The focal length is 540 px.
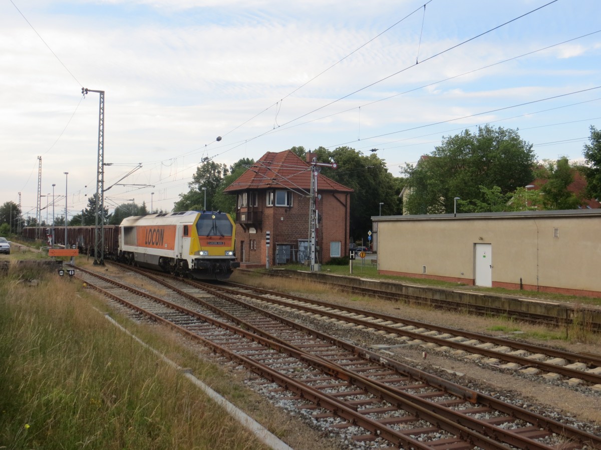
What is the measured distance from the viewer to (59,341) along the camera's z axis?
8.02 m

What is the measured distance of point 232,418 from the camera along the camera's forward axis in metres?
6.07

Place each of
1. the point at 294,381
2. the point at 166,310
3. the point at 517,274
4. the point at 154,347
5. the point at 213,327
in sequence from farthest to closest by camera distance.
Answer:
the point at 517,274, the point at 166,310, the point at 213,327, the point at 154,347, the point at 294,381

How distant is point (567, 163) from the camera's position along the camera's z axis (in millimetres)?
46531

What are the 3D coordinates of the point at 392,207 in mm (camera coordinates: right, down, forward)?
(12115, -2344, 71812)

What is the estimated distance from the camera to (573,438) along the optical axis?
607cm

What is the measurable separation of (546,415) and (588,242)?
15.4m

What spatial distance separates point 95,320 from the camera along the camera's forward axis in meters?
11.3

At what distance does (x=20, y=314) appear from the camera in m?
9.05

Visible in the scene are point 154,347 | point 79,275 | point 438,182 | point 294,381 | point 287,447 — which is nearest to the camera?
point 287,447

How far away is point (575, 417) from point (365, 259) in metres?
46.9

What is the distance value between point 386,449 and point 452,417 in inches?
48.3

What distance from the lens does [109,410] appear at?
5.22m

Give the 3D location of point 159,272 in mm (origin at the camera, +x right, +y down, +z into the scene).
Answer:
(-7812, 2650, 30188)

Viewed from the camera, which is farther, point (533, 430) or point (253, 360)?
point (253, 360)

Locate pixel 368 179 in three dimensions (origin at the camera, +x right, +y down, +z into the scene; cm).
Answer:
(786, -531, 6312)

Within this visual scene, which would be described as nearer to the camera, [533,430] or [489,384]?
[533,430]

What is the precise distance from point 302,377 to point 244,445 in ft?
11.7

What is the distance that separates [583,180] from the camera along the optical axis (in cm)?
5597

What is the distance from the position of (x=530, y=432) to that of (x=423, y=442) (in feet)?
4.36

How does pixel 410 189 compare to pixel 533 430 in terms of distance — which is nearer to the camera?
pixel 533 430

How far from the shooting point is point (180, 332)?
40.8ft

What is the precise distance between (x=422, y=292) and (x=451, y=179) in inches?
1748
